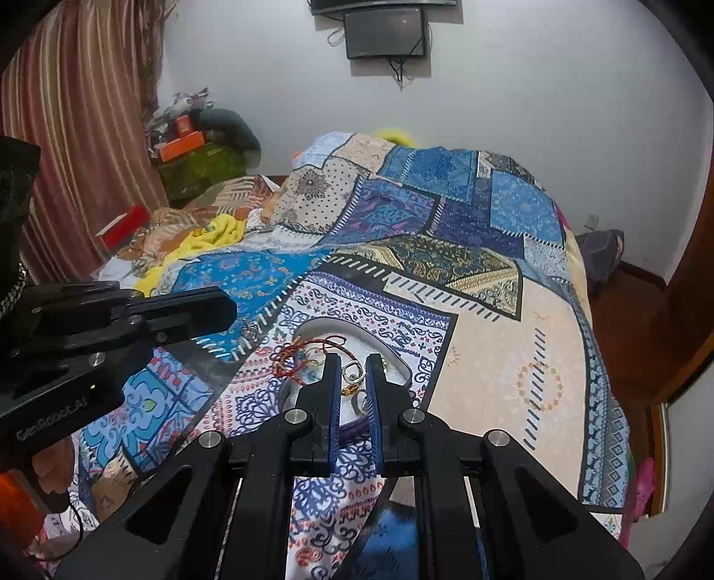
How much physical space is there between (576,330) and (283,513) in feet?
1.141

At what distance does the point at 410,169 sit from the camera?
68.0cm

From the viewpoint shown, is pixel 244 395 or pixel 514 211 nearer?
pixel 244 395

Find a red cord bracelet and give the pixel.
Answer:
[297, 355]

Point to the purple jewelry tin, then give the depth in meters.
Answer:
[404, 367], 0.200 meters

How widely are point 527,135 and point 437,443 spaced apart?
1519mm

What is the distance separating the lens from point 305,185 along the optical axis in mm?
626

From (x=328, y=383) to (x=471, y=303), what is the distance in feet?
0.764

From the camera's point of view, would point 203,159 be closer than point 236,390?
No

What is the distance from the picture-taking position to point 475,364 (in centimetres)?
23.2

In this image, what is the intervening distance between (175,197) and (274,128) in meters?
0.804

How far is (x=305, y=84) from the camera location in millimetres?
1212

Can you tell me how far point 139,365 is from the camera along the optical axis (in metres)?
0.075

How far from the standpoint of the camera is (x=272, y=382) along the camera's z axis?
227 millimetres

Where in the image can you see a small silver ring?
[351,371]

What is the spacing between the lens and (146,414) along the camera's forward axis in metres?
0.201

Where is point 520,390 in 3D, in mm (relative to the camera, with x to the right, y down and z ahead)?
(159, 88, 207)

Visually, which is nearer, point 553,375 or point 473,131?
point 553,375

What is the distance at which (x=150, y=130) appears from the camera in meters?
1.295

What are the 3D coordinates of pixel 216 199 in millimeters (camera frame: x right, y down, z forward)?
(-583, -425, 1074)
